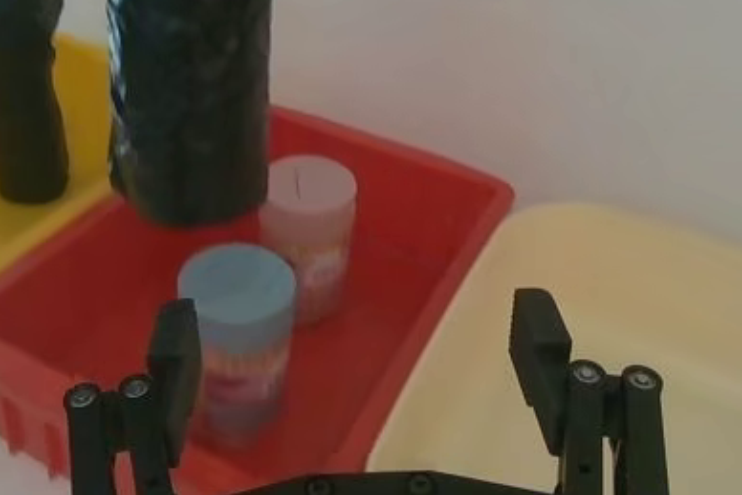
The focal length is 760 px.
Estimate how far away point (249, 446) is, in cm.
33.0
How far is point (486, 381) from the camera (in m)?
0.374
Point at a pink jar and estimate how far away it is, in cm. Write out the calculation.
Position in the image: (308, 213)
Opposite edges: (263, 233), (348, 246)
Apparent span = √((348 - 263)² + (246 - 233)²) = 86 px
True span ≈ 4.3 cm
Distance from the camera = focal length · true span / apparent span = 760 · 4.3 / 86 = 38.0 cm
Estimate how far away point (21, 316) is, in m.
0.327
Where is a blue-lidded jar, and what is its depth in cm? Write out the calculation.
Position in the image: (240, 285)
Opposite edges: (237, 243), (237, 442)
Apparent span = 442 - 243 = 199 px
True span ≈ 8.6 cm
Distance from the camera = focal length · true span / apparent span = 760 · 8.6 / 199 = 32.8 cm
